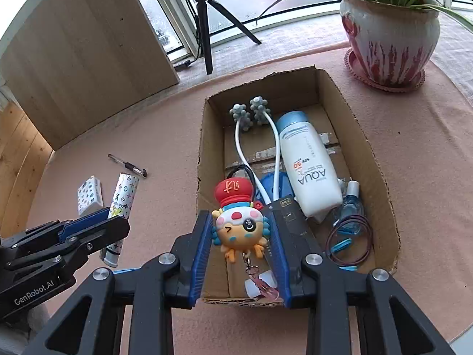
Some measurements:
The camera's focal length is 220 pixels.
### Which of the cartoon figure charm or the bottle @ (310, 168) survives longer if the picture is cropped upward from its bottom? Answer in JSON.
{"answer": "the bottle"}

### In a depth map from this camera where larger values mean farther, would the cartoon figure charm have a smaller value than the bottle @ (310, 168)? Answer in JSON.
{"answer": "yes"}

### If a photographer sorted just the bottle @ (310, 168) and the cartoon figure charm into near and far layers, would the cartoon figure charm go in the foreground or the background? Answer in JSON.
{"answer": "the foreground"}

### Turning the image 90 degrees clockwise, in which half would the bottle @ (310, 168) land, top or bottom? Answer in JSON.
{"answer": "bottom"}

